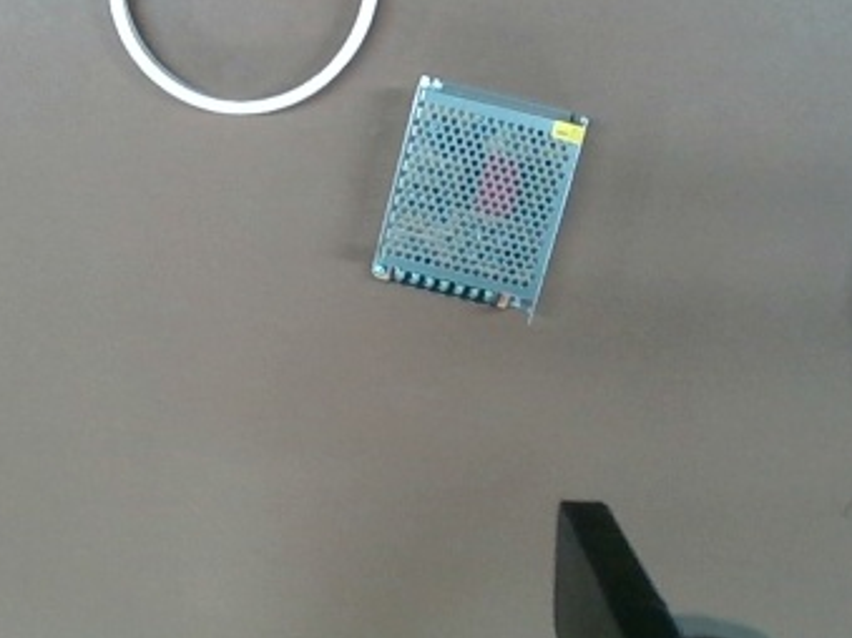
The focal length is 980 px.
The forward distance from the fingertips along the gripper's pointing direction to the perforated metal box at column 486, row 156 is 421 mm.
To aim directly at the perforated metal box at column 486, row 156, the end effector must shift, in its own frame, up.
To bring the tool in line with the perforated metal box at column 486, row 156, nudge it right.
